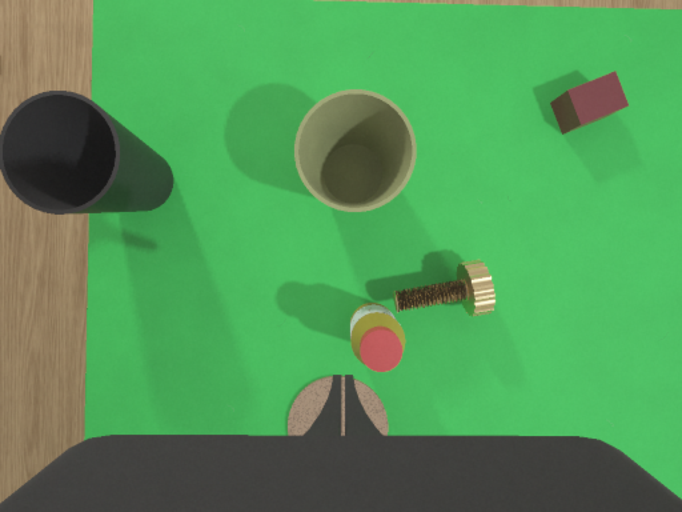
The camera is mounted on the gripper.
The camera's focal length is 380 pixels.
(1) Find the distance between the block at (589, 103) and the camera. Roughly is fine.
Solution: 13 inches
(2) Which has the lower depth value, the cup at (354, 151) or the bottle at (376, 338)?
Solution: The bottle
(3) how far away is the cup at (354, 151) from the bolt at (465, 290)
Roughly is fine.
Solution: 6 inches
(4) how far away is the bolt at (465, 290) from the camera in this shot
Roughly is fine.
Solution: 13 inches
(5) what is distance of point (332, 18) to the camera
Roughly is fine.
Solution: 14 inches
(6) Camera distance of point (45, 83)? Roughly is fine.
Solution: 51 inches
